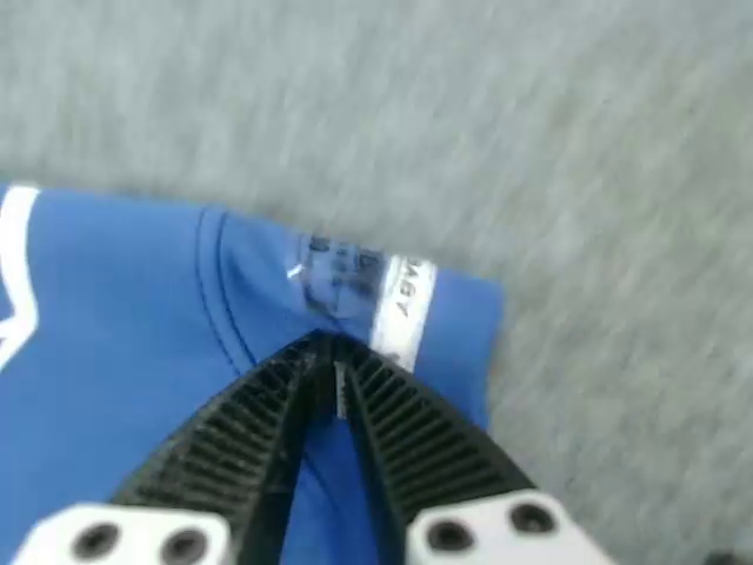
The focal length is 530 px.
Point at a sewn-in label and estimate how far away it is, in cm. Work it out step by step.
Pixel: (400, 303)
Endpoints: (378, 306), (426, 318)
Size in pixels = sqrt((426 - 378)^2 + (318 - 306)^2) = 49 px
Real size ≈ 1.1 cm
Distance = focal length * real size / size in pixels = 530 * 1.1 / 49 = 11.9 cm
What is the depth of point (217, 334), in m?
0.116
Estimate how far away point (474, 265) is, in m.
0.124
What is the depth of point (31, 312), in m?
0.113
